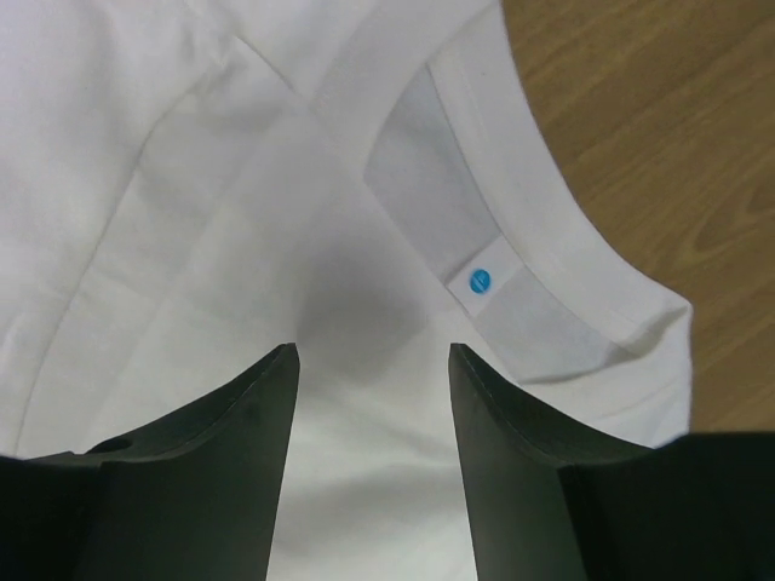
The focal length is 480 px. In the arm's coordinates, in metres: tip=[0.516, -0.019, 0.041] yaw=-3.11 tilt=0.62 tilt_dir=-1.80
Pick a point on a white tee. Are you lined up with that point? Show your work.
White tee: pixel (237, 178)
Where the gripper would land if lowered vertically: (362, 330)
Gap right in the image ≈ -0.037 m
Gap up in the image ≈ 0.054 m
Image right, in the arm's axes = (cos(yaw), sin(yaw)) = (cos(-3.11), sin(-3.11)) = (-1.000, -0.032)
Image up, in the arm's axes = (-sin(yaw), cos(yaw)) = (0.032, -1.000)
Move = gap right × image right + gap up × image up = -0.037 × (-1.000, -0.032) + 0.054 × (0.032, -1.000) = (0.039, -0.053) m
Goal = tip + move = (0.516, -0.019) + (0.039, -0.053) = (0.555, -0.072) m
Length of the move = √(0.039² + (-0.053)²) = 0.066 m
Lined up (within 0.02 m)? 0.066 ≥ 0.02, so no
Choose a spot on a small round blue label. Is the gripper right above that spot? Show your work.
Small round blue label: pixel (480, 281)
Where the gripper would land if lowered vertically: (362, 330)
Gap right in the image ≈ 0.045 m
Gap up in the image ≈ 0.016 m
Image right, in the arm's axes = (cos(yaw), sin(yaw)) = (cos(-3.11), sin(-3.11)) = (-1.000, -0.032)
Image up, in the arm's axes = (-sin(yaw), cos(yaw)) = (0.032, -1.000)
Move = gap right × image right + gap up × image up = 0.045 × (-1.000, -0.032) + 0.016 × (0.032, -1.000) = (-0.044, -0.017) m
Goal = tip + move = (0.516, -0.019) + (-0.044, -0.017) = (0.472, -0.036) m
Length of the move = √((-0.044)² + (-0.017)²) = 0.047 m
Lined up (within 0.02 m)? 0.047 ≥ 0.02, so no
